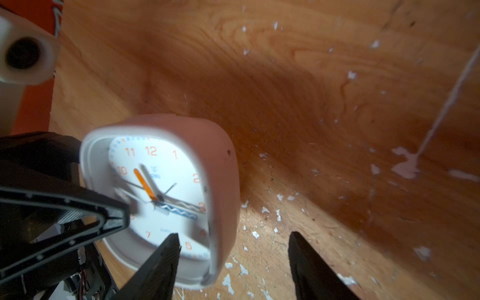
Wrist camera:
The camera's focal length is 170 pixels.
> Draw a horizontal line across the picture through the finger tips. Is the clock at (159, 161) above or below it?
above
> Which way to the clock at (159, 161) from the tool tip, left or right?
left
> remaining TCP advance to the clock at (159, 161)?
roughly 1.4 in
